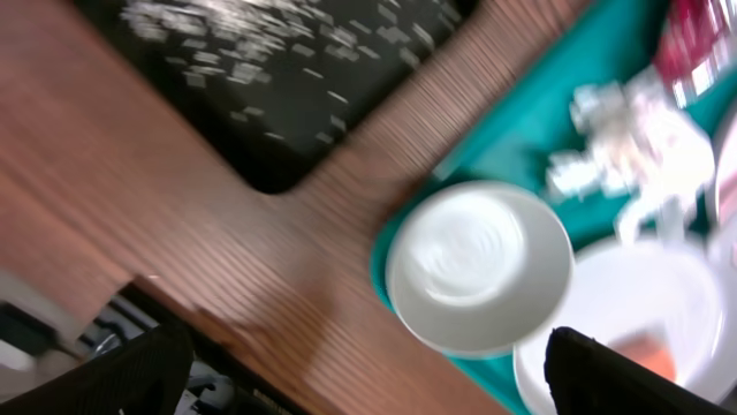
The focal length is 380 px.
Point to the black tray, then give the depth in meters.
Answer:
(278, 104), 0.257 meters

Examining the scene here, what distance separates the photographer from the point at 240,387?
29.2 centimetres

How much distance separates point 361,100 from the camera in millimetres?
257

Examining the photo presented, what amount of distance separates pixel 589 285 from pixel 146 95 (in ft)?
1.17

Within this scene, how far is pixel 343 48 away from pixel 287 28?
39 millimetres

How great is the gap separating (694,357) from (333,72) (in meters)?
0.37

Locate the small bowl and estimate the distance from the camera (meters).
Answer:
(478,266), 0.281 meters

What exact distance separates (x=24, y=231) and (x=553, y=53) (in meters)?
0.41

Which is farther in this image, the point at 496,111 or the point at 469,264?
the point at 469,264

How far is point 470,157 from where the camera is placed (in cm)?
26.6

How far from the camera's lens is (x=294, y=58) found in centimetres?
24.9

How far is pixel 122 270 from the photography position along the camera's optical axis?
291 millimetres

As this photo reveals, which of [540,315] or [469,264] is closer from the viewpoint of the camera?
[540,315]

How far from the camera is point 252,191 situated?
0.905 feet

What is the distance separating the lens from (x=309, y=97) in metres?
0.26

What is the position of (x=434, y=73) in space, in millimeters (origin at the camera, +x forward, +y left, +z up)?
(255, -44, 92)

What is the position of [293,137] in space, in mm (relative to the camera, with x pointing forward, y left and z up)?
(263, 54, 50)

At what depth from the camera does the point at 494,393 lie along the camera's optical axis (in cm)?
30.7

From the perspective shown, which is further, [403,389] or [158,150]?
[403,389]
